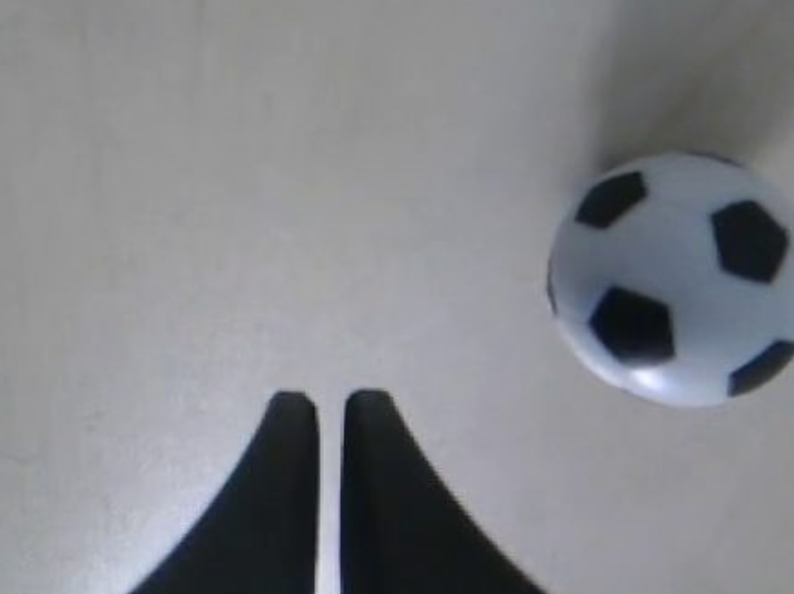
- Are my finger tips less than 110 mm off from the soccer ball seen at x=683, y=265?
- Yes
